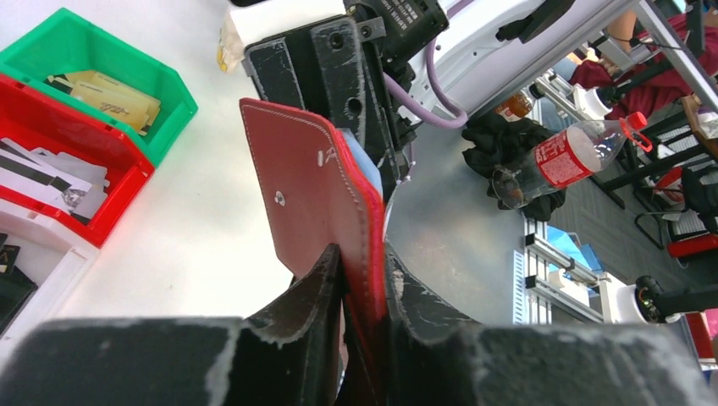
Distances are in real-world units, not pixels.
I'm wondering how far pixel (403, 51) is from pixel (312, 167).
Around 0.167 m

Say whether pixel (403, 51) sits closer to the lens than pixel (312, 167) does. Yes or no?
No

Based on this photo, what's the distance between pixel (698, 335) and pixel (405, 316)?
Around 3.892 m

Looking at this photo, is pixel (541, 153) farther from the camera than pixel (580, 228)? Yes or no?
No

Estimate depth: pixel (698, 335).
Around 2.814 m

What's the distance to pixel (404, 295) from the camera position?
Around 0.091 m

